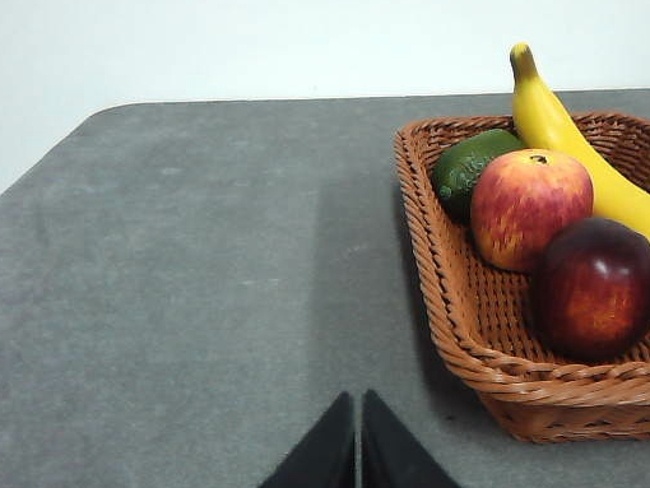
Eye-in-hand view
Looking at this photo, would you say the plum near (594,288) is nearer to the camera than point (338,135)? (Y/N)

Y

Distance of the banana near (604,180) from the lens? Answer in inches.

about 14 in

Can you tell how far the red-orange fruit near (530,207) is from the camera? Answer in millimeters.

about 315 mm

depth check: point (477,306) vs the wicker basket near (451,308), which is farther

point (477,306)

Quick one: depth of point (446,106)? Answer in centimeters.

about 68 cm

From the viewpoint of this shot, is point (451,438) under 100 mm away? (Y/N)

N

